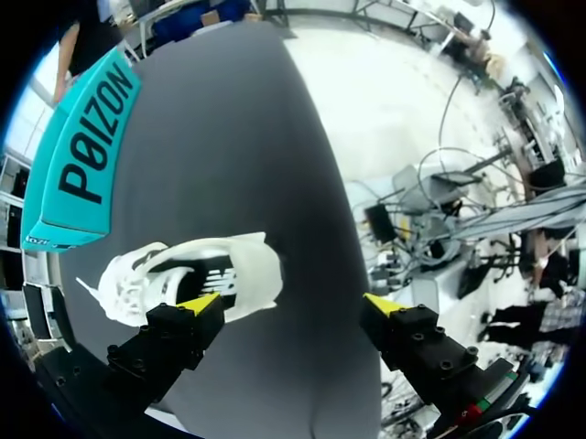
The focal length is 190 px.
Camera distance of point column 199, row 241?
6.2 inches
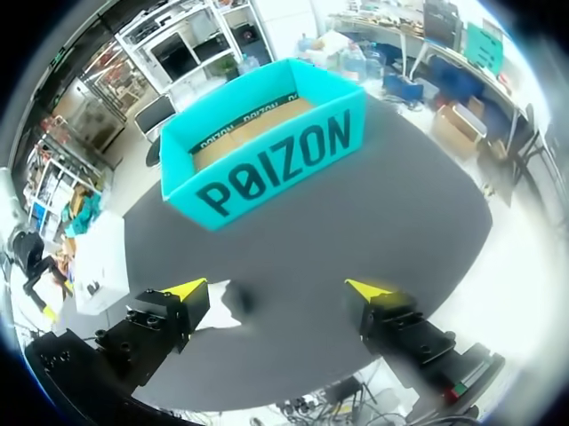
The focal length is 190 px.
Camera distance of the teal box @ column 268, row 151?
11.4 inches
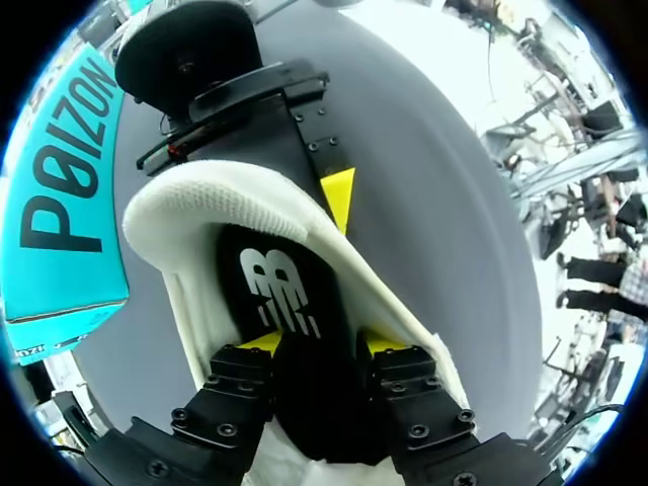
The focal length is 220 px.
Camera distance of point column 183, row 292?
2.7 inches
